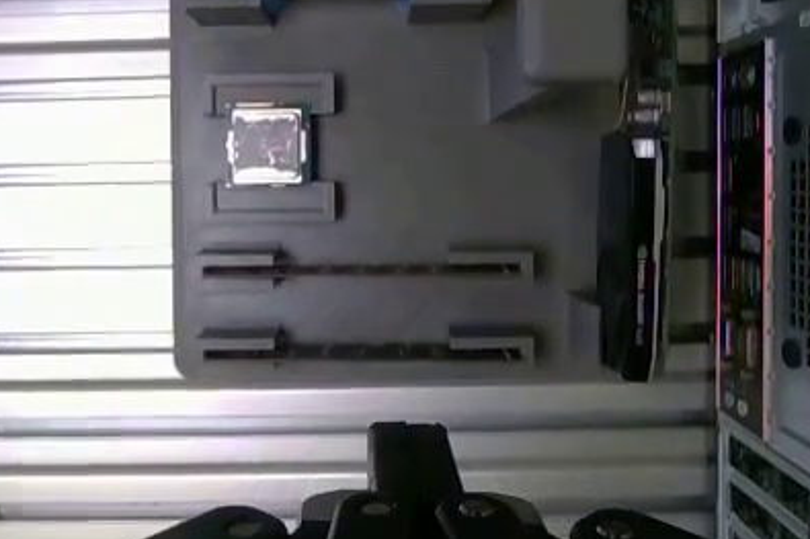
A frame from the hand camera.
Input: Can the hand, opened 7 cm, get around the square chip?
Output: Yep
